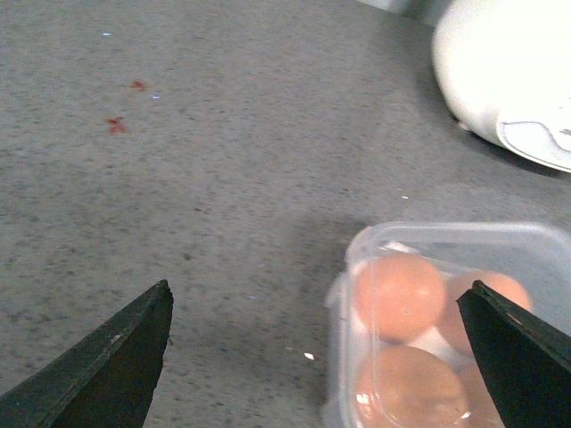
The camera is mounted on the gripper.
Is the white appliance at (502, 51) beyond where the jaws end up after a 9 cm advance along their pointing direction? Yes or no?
Yes.
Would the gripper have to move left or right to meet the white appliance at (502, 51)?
Relative to my fingers, the white appliance at (502, 51) is on my right.
